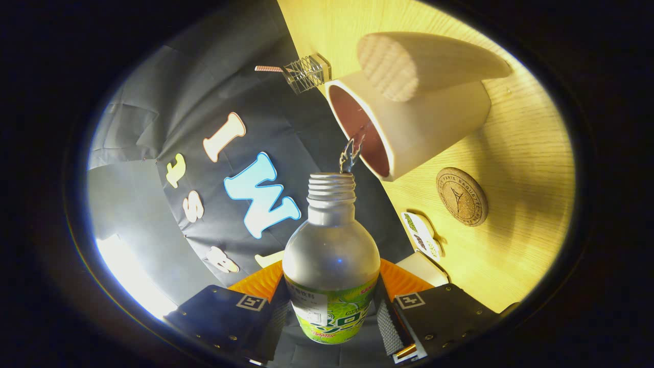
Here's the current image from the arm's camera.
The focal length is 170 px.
Prompt: Quick check: how far is the white block at (x=424, y=268) from the white cup at (x=409, y=128)? Use inches. A rough figure will do. Answer in a sentence.
Response: Taking depth into account, the white block at (x=424, y=268) and the white cup at (x=409, y=128) are 17 in apart.

Prompt: The white cup at (x=409, y=128) — depth? Use inches. A rough figure will do. Answer in a sentence.
Response: The z-distance from the camera to the white cup at (x=409, y=128) is 2 in.

Prompt: The round cork coaster at (x=461, y=197) and the spot at (x=219, y=235): which one is nearer to the camera? Answer in a sentence.
Response: Between the round cork coaster at (x=461, y=197) and the spot at (x=219, y=235), the lens is nearest to the round cork coaster at (x=461, y=197).

Prompt: Give me the range from the camera to the white block at (x=424, y=268). Use inches. A rough figure will do. Answer in a sentence.
Response: In camera coordinates, the white block at (x=424, y=268) has a depth of 13 in.

Prompt: What is the distance between the camera and the spot at (x=331, y=303)? Use inches. A rough figure will do. Answer in a sentence.
Response: From the viewpoint of this photo, the spot at (x=331, y=303) is 3 in away.

Prompt: How far into the scene is the spot at (x=353, y=311), counting from the camera? Use inches. A rough figure will do. Answer in a sentence.
Response: In this image, the depth of the spot at (x=353, y=311) is roughly 3 in.

Prompt: Which of these two is further from the camera: the spot at (x=323, y=161), the spot at (x=196, y=203)? Answer in a sentence.
Response: Comparing the spot at (x=196, y=203) and the spot at (x=323, y=161), the more distant object is the spot at (x=196, y=203).

Prompt: Work out how far the spot at (x=219, y=235) is from the spot at (x=389, y=190). Use inches. A rough figure will do. Answer in a sentence.
Response: The spot at (x=219, y=235) and the spot at (x=389, y=190) sit about 33 in from each other.

